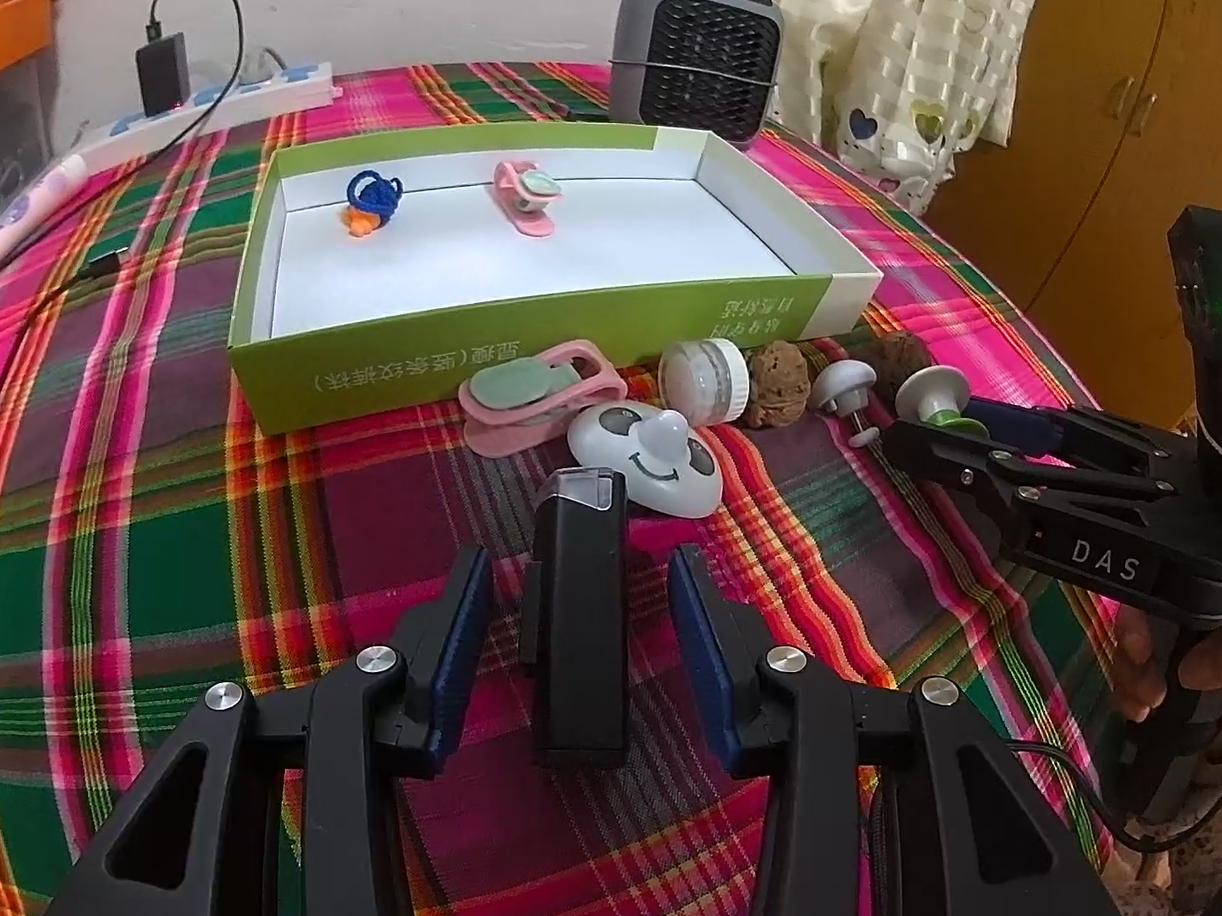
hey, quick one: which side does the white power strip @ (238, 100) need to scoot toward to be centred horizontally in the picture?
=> right
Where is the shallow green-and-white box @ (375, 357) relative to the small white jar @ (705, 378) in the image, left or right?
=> left
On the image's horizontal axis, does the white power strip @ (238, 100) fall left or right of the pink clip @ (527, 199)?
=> left
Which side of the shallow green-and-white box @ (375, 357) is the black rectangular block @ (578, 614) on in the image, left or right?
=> right
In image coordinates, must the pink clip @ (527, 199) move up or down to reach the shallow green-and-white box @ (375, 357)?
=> down
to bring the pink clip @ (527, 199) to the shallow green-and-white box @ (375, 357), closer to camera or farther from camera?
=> closer
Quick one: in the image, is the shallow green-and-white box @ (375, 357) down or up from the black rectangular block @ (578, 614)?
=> up
